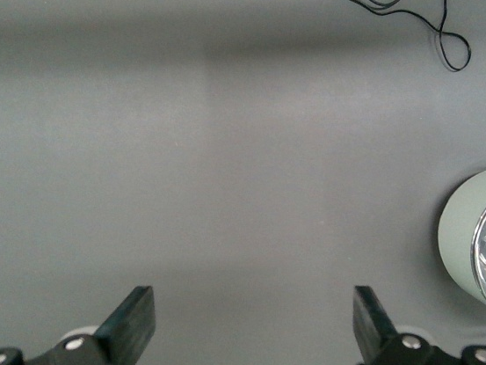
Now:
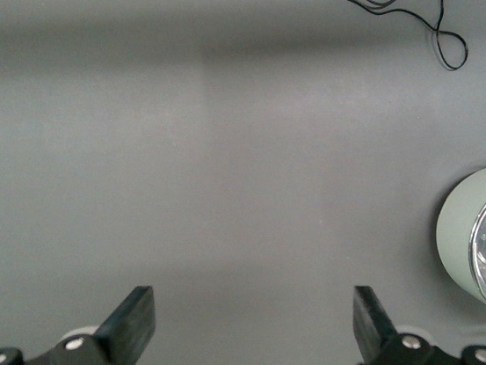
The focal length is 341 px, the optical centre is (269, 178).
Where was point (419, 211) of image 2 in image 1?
[421, 212]
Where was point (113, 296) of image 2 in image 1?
[114, 296]
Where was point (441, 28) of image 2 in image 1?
[444, 29]
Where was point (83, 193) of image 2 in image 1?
[85, 192]
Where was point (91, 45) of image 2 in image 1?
[94, 44]
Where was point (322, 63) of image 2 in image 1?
[325, 64]
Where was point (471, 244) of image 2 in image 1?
[473, 245]
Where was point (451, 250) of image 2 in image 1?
[453, 251]
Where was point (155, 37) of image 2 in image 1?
[157, 36]
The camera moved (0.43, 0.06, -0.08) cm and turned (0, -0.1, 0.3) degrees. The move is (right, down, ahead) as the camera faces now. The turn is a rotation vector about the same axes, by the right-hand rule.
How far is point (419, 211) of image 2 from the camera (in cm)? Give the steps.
Same point in image 1: (421, 212)
Lens distortion: small
Corrected for the turn = (421, 212) rotated by (0, 0.1, -0.3) degrees = (422, 211)
Parallax in x = 422 − 419 = 3 px, too small to triangulate
Depth ≈ 63.0 cm
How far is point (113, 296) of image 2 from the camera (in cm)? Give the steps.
Same point in image 1: (114, 296)
Lens distortion: small
Corrected for the turn = (114, 296) rotated by (0, 0.1, -0.3) degrees = (115, 297)
Parallax in x = 115 − 113 = 2 px, too small to triangulate
Depth ≈ 66.3 cm
